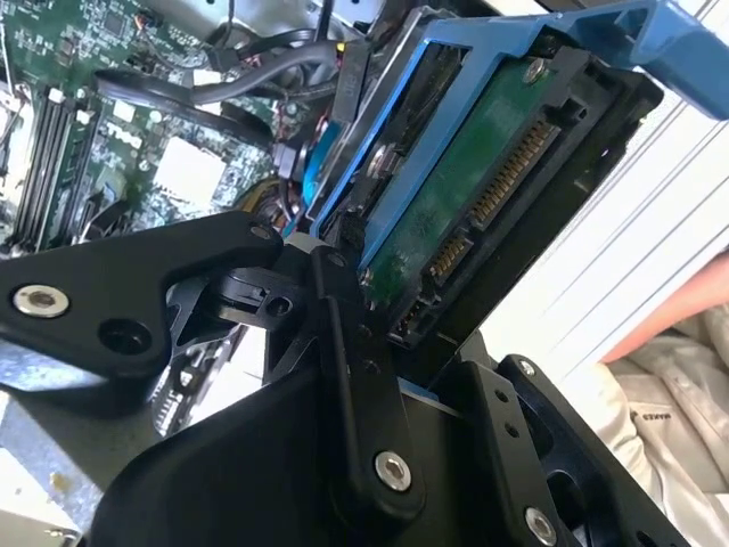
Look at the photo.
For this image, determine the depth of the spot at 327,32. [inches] The depth of the spot at 327,32 is 9.5 in.
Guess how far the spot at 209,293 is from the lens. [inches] The range from the camera to the spot at 209,293 is 3.9 in.
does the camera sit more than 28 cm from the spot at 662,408 yep
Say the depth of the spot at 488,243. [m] The camera sees the spot at 488,243 at a depth of 0.095 m.
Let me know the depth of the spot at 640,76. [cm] The spot at 640,76 sits 7.9 cm from the camera.
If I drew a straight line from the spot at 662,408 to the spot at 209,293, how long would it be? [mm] Measured point to point, the spot at 662,408 and the spot at 209,293 are 634 mm apart.
